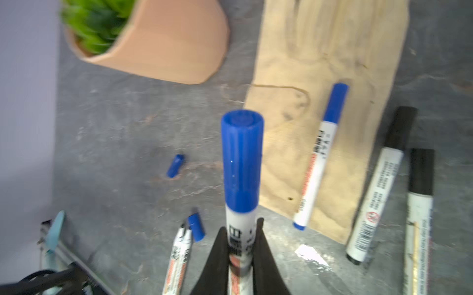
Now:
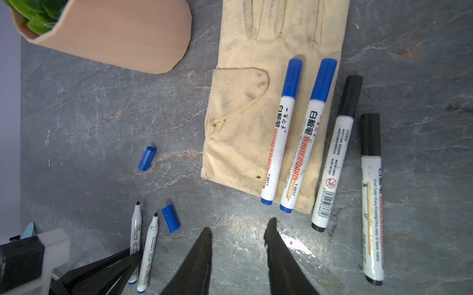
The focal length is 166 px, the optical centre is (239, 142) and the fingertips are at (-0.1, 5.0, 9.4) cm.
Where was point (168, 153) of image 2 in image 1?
[197, 162]
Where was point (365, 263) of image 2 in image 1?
out of view
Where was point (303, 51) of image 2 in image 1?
[349, 75]
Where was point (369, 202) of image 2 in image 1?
[415, 242]
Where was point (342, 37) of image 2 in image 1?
[395, 63]
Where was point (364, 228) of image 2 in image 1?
[407, 268]
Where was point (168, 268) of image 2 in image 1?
[190, 274]
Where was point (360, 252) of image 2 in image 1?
[399, 291]
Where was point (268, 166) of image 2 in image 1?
[303, 190]
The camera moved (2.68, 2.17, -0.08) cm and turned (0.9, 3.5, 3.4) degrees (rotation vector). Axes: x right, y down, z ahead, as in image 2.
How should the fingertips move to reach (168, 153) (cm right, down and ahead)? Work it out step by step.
In image 1: (197, 162)
Lens distortion: small
Corrected for the turn = (197, 162) rotated by (-0.9, -3.5, -3.4) degrees = (187, 168)
Parallax in x = 187 - 168 = 19 px
Pixels from centre = 187 - 239 = -52 px
Depth = (focal length * move right - pixels from centre * move ahead) / parallax = (166 * 2.68 - (-52) * (-0.08)) / 19 = (444.88 - 4.16) / 19 = 440.72 / 19 = 23.2 cm
Right of the camera = (x - centre x) * depth / focal length = (168 - 239) * 23.2 / 166 = -9.9 cm
Down from the camera = (y - centre y) * depth / focal length = (153 - 142) * 23.2 / 166 = 1.5 cm
Offset = (right, down, depth) - fingertips = (-9.9, 1.5, 23.2) - (-0.1, 5.0, 9.4) = (-9.8, -3.5, 13.8) cm
Is that point where the fingertips would close? no
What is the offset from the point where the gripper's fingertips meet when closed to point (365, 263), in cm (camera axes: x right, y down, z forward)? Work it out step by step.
In image 1: out of view, so can't triangulate
Depth by eye ≈ 14.3 cm
Right of the camera ≈ 10.9 cm
Down from the camera ≈ 9.8 cm
Offset = (right, down, depth) - fingertips = (10.9, 9.8, 14.3) - (-0.1, 5.0, 9.4) = (11.0, 4.8, 4.9) cm
Is that point where the fingertips would close? no
